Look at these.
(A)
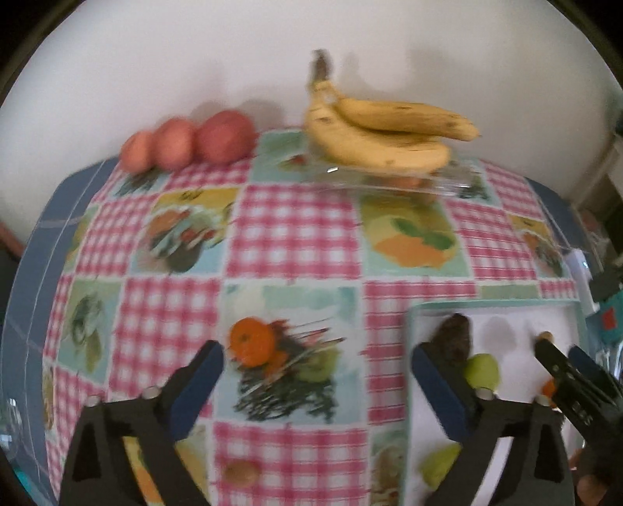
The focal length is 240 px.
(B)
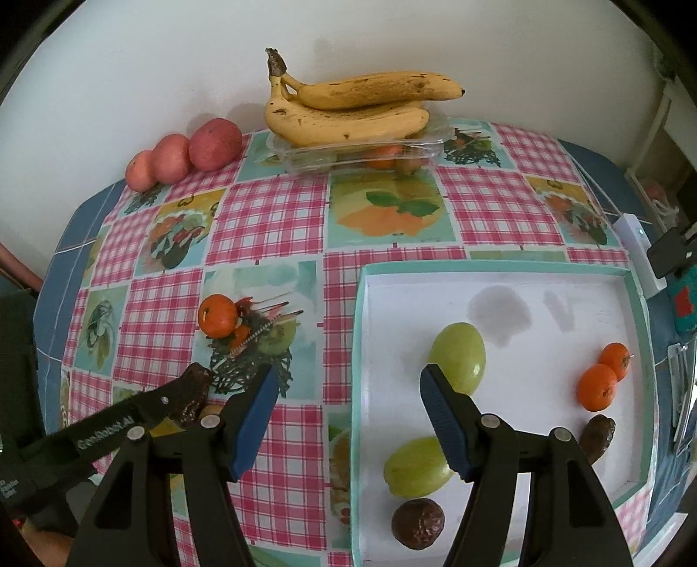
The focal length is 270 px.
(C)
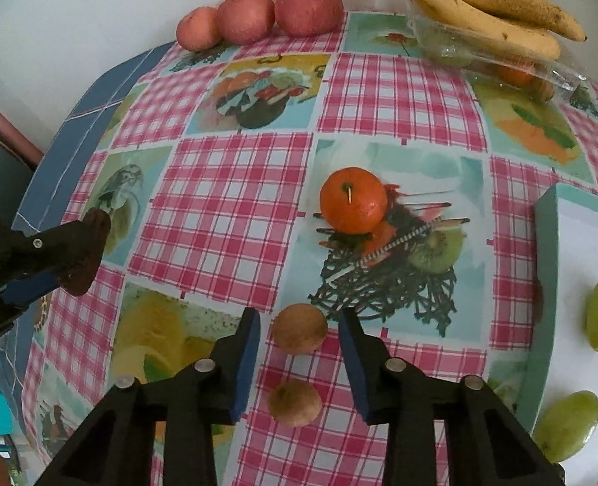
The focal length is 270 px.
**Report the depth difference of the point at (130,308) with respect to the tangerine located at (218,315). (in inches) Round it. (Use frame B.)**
~2 inches.

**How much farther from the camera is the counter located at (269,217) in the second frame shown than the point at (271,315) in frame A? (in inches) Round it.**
2 inches.

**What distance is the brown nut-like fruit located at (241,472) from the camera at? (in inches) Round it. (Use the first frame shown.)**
~5 inches.

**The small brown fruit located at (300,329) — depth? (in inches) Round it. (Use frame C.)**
~4 inches.

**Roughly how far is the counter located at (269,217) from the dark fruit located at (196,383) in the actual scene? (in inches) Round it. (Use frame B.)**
~7 inches.

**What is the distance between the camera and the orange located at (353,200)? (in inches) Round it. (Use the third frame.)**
~5 inches.

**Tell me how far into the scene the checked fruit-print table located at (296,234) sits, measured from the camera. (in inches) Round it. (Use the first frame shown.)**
~9 inches.

